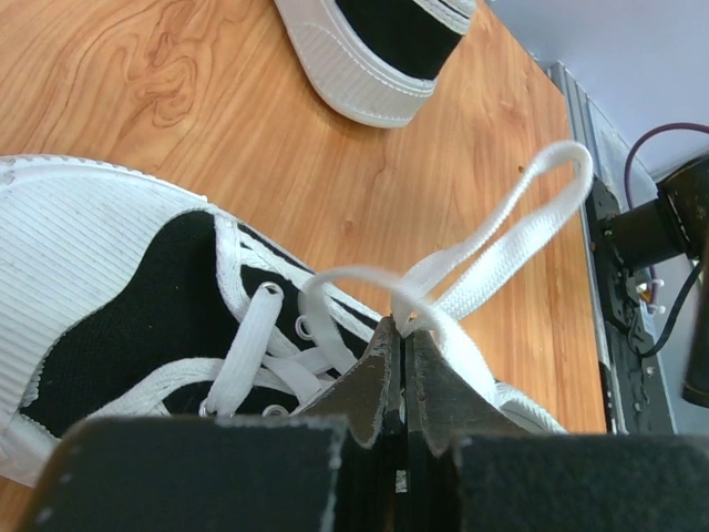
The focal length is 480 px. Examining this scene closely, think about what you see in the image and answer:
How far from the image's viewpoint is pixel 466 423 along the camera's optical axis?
0.242 ft

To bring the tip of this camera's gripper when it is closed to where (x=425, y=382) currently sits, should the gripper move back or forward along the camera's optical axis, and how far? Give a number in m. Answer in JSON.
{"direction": "back", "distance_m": 0.055}

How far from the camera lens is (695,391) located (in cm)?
12.9

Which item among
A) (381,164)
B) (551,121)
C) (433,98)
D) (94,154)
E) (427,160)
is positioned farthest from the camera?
(551,121)

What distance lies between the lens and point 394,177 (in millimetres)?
297

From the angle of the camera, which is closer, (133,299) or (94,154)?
(133,299)

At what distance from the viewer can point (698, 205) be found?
39.4 centimetres

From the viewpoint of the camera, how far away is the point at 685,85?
65.1 centimetres

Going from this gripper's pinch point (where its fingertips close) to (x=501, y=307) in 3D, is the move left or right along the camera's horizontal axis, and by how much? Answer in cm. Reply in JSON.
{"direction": "right", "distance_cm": 8.5}

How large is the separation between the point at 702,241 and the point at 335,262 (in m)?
0.358

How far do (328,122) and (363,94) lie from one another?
2.7 cm

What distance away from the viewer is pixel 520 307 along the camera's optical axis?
0.334 metres

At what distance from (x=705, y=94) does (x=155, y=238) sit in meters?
0.812

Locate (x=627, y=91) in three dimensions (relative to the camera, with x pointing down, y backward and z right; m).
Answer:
(-0.261, -0.673, 0.407)

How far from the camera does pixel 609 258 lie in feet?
1.520

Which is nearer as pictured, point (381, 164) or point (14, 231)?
point (14, 231)

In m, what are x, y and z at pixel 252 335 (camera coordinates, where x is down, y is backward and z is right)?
(0.019, -0.137, -0.028)

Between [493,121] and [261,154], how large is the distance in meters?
0.268

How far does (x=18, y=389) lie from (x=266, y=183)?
0.139 meters

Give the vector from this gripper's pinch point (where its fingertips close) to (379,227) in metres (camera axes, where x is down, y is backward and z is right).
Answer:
(-0.040, -0.122, -0.001)

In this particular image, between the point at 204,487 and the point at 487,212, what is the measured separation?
34.6cm

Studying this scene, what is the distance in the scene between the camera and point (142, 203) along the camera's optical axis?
0.477ft

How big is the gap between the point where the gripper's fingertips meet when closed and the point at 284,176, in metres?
0.120

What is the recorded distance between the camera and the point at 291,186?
24.0 cm

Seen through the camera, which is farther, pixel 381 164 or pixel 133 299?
pixel 381 164

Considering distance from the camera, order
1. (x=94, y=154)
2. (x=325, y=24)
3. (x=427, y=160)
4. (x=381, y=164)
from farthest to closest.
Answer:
(x=427, y=160)
(x=381, y=164)
(x=325, y=24)
(x=94, y=154)

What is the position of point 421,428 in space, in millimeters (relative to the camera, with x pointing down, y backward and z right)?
(24, -70, 10)
